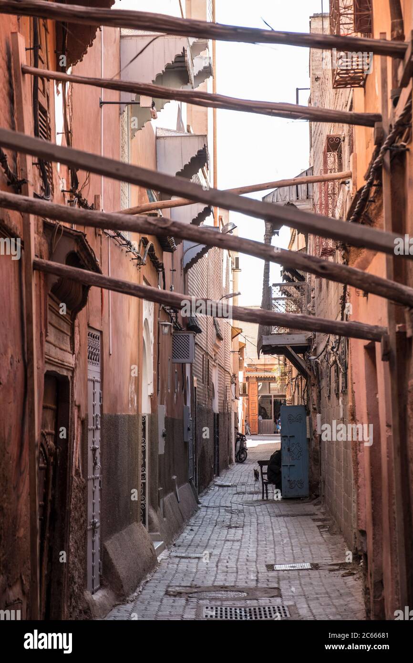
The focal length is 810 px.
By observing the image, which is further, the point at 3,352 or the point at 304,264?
the point at 3,352

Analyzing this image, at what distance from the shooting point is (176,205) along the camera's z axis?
866cm

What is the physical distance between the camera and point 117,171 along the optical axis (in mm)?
3463

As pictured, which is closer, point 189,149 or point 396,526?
point 396,526

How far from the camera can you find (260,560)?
39.6 feet

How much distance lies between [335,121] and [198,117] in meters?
22.4

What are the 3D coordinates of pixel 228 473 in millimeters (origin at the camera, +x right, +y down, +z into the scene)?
(840, 5393, 30766)

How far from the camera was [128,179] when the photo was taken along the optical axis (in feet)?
11.4

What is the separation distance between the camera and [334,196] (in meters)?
13.9

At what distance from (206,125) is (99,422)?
19928 millimetres

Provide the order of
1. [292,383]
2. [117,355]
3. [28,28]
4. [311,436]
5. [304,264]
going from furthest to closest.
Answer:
[292,383], [311,436], [117,355], [28,28], [304,264]

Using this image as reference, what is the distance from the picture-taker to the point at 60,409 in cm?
741

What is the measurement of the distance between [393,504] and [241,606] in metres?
3.03

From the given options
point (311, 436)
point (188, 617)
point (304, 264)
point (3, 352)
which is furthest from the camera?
point (311, 436)

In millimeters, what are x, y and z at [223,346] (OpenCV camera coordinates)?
(745, 643, 34781)

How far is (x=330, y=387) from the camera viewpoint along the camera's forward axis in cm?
1592

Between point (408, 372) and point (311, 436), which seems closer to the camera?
point (408, 372)

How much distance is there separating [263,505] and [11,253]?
15326 millimetres

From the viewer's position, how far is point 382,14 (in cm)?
681

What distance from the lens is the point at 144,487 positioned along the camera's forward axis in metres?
12.9

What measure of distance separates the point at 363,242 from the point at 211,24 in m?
1.70

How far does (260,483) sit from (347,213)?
1916 cm

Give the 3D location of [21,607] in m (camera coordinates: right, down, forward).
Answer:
(-1.22, 1.83, 5.37)
